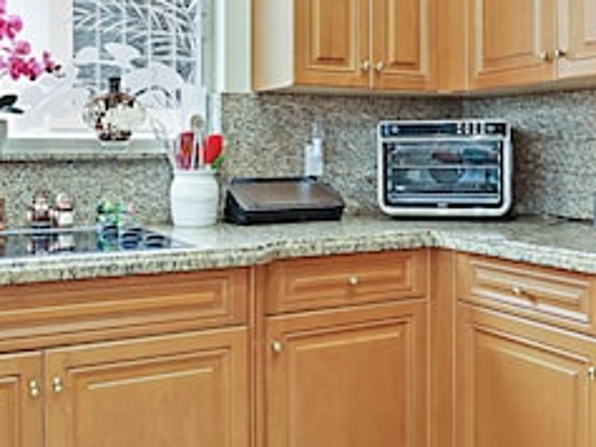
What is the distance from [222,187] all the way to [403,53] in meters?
0.79

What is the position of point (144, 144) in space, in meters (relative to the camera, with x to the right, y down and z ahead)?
(-0.54, -0.28, 2.80)

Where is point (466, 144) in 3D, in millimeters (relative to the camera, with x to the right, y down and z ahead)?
(566, -271, 2684)

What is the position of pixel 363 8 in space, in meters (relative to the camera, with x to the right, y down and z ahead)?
(0.22, -0.74, 2.69)

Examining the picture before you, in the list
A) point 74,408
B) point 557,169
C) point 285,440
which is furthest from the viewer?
point 557,169

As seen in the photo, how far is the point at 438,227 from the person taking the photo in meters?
2.57

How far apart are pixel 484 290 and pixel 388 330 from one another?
1.02 feet

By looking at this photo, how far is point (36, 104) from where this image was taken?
2672mm

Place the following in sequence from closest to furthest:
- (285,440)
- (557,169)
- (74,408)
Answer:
1. (74,408)
2. (285,440)
3. (557,169)

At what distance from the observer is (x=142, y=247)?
2145 millimetres

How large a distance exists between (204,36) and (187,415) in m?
1.41

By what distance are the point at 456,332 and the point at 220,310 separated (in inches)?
30.4

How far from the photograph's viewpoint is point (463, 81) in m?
2.78

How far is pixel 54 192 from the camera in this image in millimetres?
2585

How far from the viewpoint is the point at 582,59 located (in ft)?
7.59

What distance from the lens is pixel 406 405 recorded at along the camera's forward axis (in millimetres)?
2517

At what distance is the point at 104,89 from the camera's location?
108 inches

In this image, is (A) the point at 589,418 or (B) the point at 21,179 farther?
(B) the point at 21,179

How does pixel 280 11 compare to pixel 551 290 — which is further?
pixel 280 11

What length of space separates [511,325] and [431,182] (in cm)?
66

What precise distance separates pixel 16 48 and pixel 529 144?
1814 millimetres

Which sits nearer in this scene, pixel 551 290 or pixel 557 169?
pixel 551 290

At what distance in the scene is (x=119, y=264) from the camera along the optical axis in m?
1.95
